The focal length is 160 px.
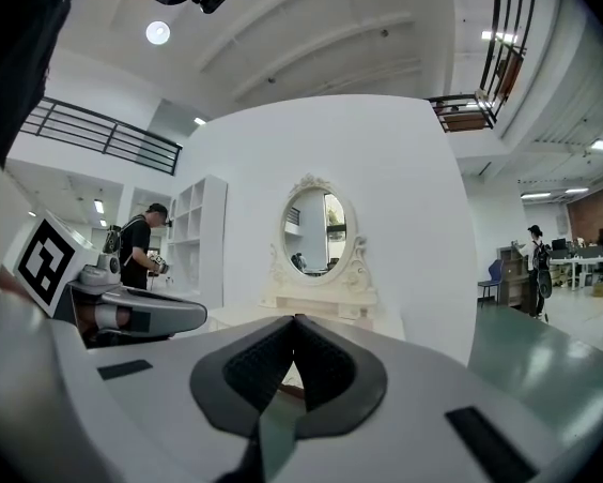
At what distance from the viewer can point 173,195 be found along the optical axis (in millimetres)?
2557

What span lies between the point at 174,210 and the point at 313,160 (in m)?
1.81

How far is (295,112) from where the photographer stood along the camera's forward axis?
1225 millimetres

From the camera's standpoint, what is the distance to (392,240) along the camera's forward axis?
2.610ft

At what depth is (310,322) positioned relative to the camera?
3.75 inches

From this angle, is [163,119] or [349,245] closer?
[349,245]

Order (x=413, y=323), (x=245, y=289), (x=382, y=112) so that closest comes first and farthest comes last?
1. (x=413, y=323)
2. (x=382, y=112)
3. (x=245, y=289)

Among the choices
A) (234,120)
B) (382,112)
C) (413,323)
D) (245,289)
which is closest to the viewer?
(413,323)

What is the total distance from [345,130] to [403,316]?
1.21 metres

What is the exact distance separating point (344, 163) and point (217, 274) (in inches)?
55.91

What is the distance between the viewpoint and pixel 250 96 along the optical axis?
11.818 ft

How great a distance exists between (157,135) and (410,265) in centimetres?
493.8

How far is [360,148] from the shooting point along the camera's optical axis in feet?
3.01

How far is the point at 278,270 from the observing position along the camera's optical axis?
1.07m

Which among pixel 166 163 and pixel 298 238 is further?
pixel 166 163

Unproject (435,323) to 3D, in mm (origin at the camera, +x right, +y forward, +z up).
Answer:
(675, 638, -417)

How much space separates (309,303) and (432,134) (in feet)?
4.05

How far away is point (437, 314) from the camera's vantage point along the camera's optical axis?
25.21 inches

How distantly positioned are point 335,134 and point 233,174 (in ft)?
3.64

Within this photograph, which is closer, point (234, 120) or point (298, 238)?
point (298, 238)

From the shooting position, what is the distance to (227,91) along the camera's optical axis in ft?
11.37

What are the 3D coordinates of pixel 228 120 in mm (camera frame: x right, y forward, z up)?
(-1038, 1848, 1729)

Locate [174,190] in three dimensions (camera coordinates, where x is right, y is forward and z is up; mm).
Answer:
(-2476, 2572, 994)
